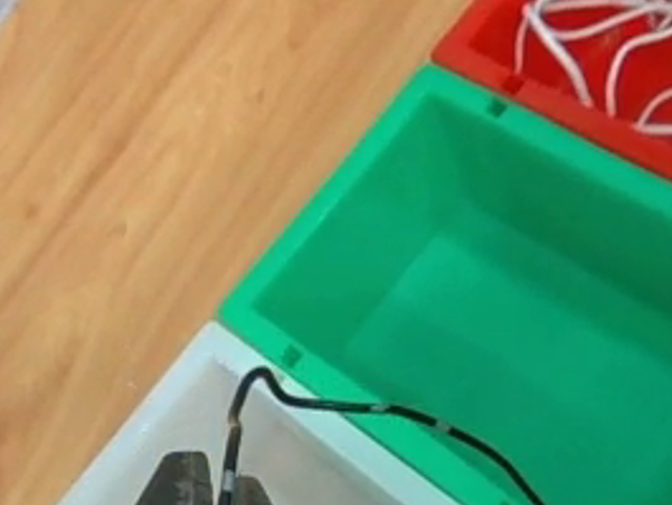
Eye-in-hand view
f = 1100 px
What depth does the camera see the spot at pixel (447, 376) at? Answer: The camera is separated from the spot at pixel (447, 376) by 431 mm.
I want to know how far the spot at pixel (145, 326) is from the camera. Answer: Seen from the camera, the spot at pixel (145, 326) lies at a depth of 482 mm.
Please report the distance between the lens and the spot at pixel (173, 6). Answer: Measured from the camera, the spot at pixel (173, 6) is 563 mm away.
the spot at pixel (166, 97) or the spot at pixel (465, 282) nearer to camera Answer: Comparing how far the spot at pixel (166, 97) and the spot at pixel (465, 282) are from the camera, the nearer is the spot at pixel (465, 282).
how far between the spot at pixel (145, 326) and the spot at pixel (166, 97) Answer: A string stretched from the spot at pixel (145, 326) to the spot at pixel (166, 97) would measure 121 mm.
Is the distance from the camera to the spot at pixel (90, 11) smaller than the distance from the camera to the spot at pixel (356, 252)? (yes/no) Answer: no
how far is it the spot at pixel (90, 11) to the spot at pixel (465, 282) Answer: Measured in 3D, the distance from the spot at pixel (90, 11) to the spot at pixel (465, 282) is 263 mm.
